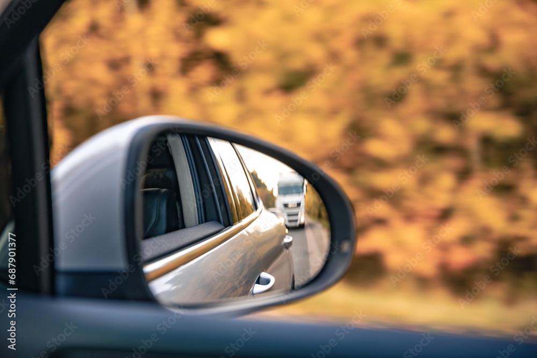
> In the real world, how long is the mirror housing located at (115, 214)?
Around 21.2 cm
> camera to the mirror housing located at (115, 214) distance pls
Around 47.3 cm
